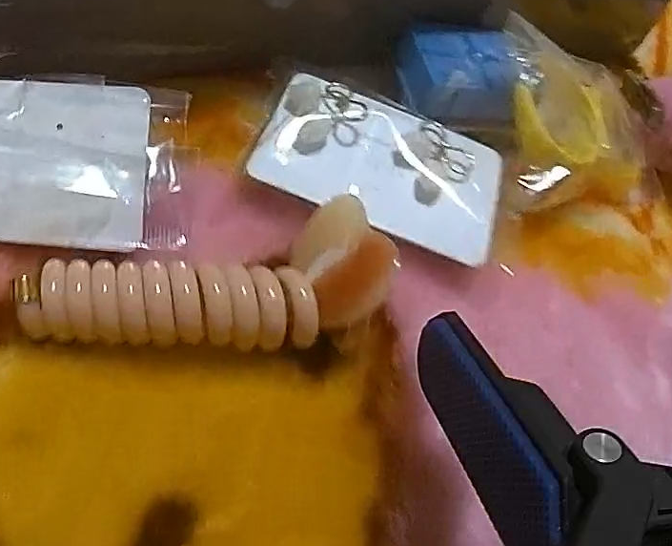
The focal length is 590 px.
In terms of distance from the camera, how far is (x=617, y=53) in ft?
0.768

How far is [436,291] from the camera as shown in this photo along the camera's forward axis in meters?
0.146

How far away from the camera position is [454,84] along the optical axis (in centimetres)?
15.8

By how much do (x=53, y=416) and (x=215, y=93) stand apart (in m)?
0.098

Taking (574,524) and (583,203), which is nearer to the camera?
(574,524)

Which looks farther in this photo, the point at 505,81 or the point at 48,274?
the point at 505,81

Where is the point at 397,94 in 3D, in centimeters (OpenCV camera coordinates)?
(2.0, -5.3, 17.4)

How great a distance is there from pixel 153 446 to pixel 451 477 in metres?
0.066

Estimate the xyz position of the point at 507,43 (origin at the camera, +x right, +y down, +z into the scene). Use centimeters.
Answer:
(5.9, -7.0, 17.6)

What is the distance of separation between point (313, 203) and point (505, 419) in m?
0.073

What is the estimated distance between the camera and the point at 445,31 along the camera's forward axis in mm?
169

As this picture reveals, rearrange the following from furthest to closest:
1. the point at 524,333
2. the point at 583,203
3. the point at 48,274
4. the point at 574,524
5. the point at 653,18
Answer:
1. the point at 653,18
2. the point at 583,203
3. the point at 524,333
4. the point at 48,274
5. the point at 574,524

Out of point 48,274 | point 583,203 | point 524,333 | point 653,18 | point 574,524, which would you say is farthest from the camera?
point 653,18

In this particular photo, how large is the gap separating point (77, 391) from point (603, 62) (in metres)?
0.239

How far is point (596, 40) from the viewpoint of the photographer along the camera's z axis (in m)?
0.216

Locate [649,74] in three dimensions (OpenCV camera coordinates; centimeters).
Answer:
(15.7, -8.2, 24.3)

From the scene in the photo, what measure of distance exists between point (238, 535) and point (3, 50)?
129 mm

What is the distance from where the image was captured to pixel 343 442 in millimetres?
126

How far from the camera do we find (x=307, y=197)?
0.463ft

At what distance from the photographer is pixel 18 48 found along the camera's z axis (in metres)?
0.125

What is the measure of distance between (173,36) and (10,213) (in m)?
0.063

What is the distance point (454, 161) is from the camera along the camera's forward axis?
15.5 cm
